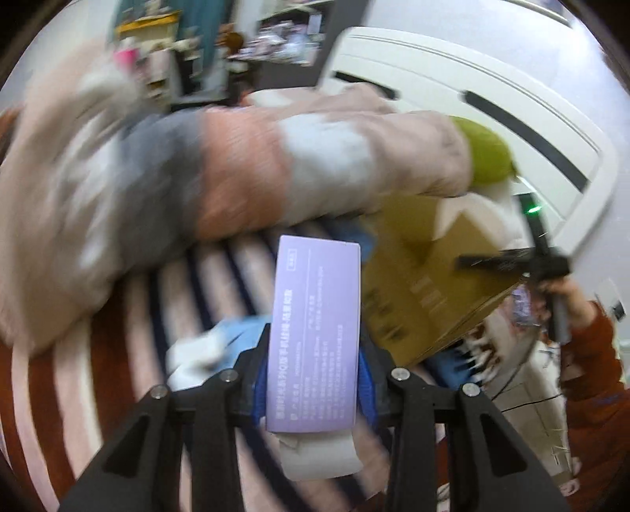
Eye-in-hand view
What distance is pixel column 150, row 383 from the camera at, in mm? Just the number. 218
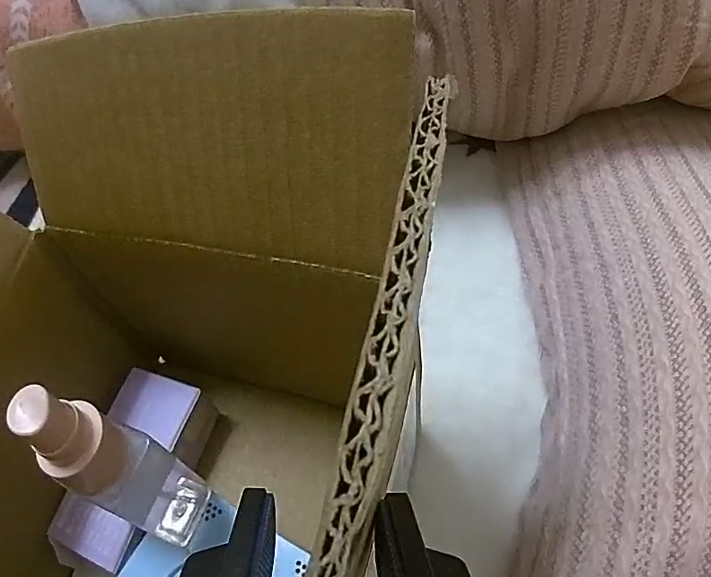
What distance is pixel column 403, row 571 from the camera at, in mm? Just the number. 84
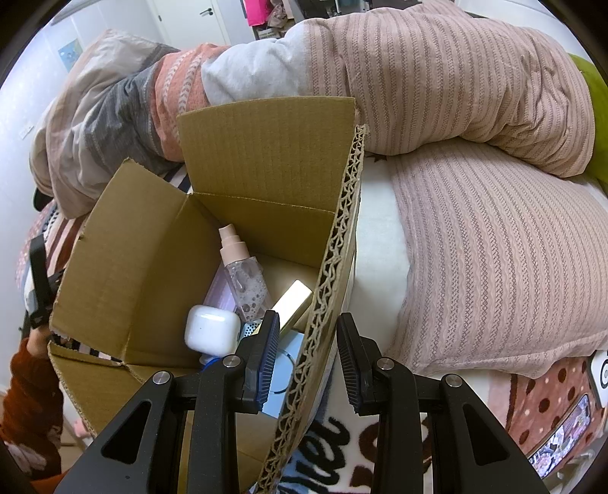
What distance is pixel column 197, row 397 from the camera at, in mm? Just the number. 57
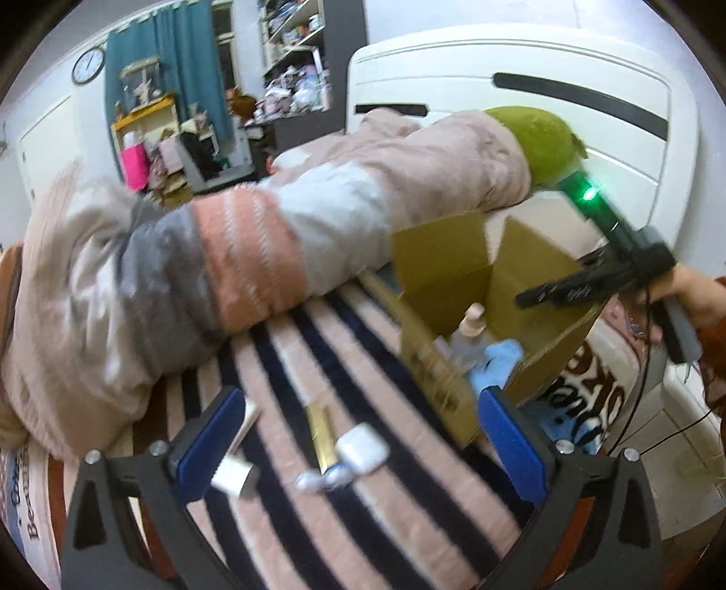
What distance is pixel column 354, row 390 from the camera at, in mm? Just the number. 340
